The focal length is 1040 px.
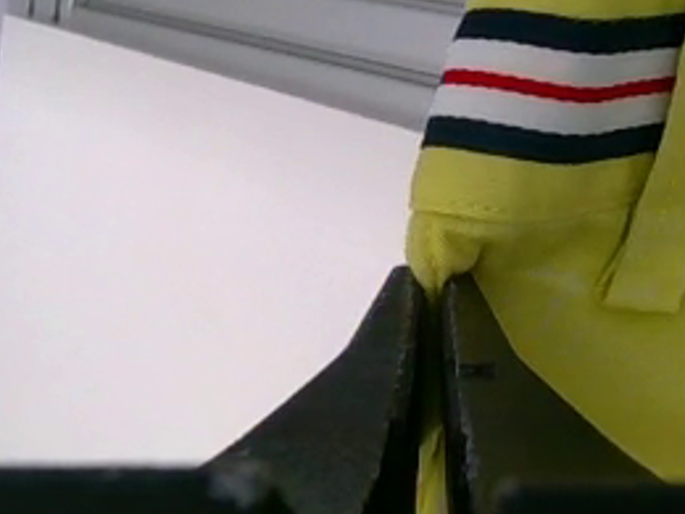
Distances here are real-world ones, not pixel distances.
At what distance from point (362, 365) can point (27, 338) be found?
54.0cm

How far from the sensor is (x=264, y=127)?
0.46m

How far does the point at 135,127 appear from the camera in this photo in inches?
20.70

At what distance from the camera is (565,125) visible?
0.526 ft

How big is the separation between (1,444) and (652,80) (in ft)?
1.83

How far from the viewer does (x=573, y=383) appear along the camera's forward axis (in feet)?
0.58

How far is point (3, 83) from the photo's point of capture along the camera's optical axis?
0.62 meters

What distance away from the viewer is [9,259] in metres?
0.63

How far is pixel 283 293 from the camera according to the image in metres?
0.45

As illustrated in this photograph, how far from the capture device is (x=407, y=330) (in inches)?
4.62

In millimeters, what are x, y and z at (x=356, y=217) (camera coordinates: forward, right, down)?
(418, 7, -16)

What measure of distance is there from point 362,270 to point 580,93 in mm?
260

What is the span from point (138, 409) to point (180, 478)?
51.6 centimetres

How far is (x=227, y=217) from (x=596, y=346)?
1.033ft

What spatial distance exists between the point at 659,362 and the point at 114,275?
1.319 feet

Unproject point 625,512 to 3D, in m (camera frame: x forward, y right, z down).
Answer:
(0.033, 0.009, 0.008)

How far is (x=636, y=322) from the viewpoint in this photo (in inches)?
7.13

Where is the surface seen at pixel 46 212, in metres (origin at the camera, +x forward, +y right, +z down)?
(0.594, -0.164, -0.026)
